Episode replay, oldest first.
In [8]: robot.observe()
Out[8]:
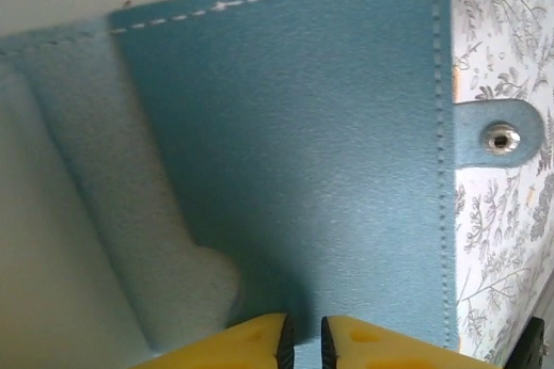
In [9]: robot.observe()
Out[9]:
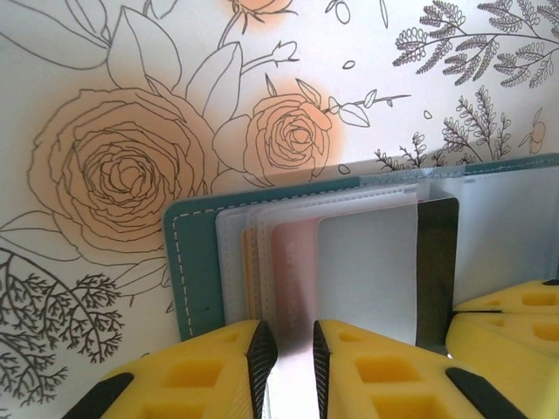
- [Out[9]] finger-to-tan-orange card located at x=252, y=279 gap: 0.019 m
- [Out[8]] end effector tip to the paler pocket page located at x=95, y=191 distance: 0.055 m
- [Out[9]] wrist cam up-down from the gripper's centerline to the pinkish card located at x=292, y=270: 0.017 m up
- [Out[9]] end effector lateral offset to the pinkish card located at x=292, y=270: 0.001 m right
